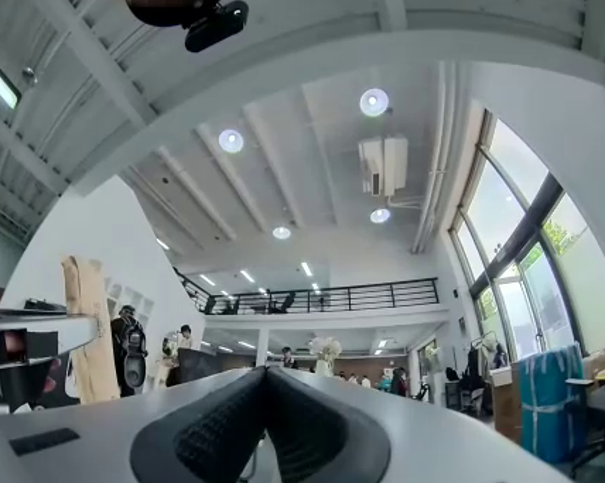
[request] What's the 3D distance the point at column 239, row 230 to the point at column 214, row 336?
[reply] 12.9 ft
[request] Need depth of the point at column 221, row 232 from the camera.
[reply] 24.6 ft
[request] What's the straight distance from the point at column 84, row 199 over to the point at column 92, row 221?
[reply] 1.1 ft
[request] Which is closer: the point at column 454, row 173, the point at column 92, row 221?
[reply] the point at column 92, row 221
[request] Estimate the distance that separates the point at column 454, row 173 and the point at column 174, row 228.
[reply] 27.7 ft
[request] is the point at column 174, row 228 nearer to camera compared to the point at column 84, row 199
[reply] no
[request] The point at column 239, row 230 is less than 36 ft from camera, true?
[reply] yes
